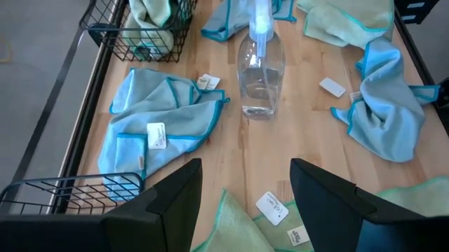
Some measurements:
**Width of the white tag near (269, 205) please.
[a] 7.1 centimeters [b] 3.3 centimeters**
b

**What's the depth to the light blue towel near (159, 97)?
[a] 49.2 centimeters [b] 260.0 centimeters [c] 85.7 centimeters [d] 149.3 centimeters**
a

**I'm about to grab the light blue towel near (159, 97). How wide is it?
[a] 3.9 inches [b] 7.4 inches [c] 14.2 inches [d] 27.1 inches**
b

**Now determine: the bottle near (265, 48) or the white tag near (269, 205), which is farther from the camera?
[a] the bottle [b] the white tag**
b

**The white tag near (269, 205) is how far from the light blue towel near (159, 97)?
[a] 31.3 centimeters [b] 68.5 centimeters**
a

